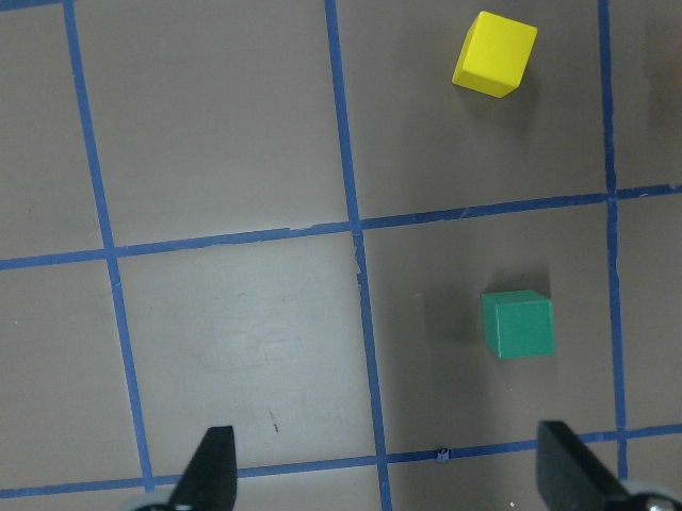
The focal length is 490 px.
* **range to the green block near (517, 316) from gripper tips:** 30 centimeters
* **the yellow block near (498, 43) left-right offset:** Right by 11 centimeters
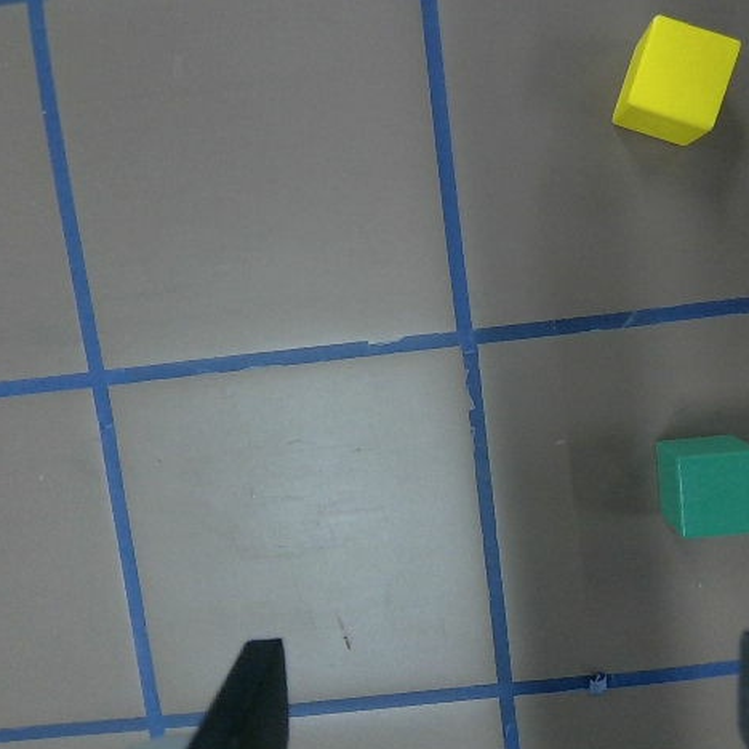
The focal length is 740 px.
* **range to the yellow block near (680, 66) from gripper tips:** 35 centimeters
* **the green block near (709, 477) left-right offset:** Right by 13 centimeters
